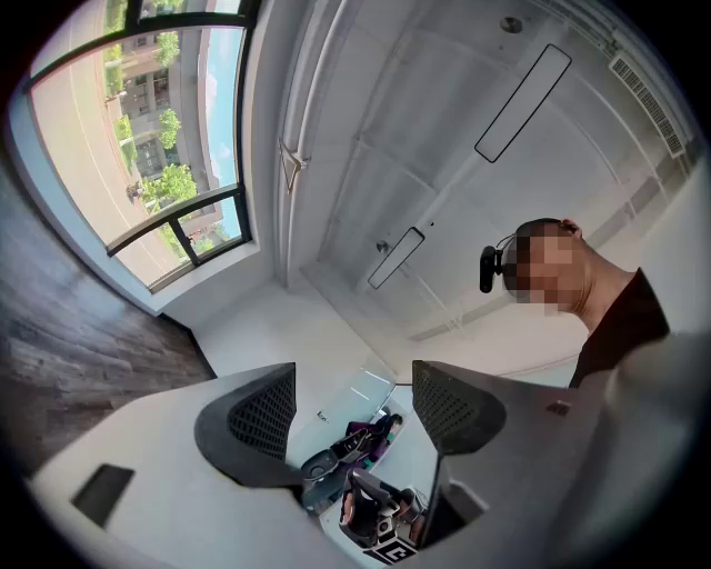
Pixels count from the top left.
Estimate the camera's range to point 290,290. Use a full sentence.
The z-distance from the camera to point 290,290 is 299.6 cm.
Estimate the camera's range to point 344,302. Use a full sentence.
The z-distance from the camera to point 344,302 is 329.8 cm.
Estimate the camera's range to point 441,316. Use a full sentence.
The z-distance from the camera to point 441,316 is 252.5 cm.
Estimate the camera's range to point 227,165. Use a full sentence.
The z-distance from the camera to point 227,165 is 118.7 cm.
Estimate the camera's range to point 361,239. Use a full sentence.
The z-distance from the camera to point 361,239 is 273.3 cm.
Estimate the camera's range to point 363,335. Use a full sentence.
The z-distance from the camera to point 363,335 is 305.5 cm.
